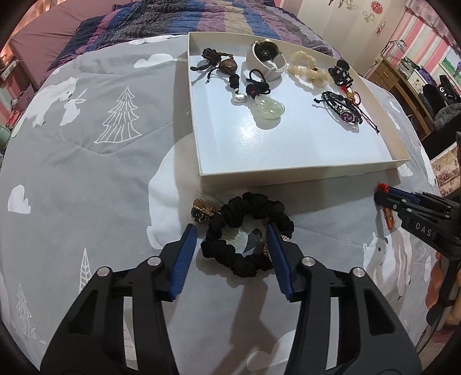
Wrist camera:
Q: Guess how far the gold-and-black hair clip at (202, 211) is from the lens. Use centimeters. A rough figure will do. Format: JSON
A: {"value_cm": 12}
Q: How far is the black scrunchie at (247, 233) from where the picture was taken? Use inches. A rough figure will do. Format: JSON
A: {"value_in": 5}
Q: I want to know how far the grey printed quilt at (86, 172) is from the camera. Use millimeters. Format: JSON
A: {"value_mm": 124}
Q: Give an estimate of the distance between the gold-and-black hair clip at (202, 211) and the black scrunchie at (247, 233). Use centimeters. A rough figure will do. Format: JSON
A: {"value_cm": 4}
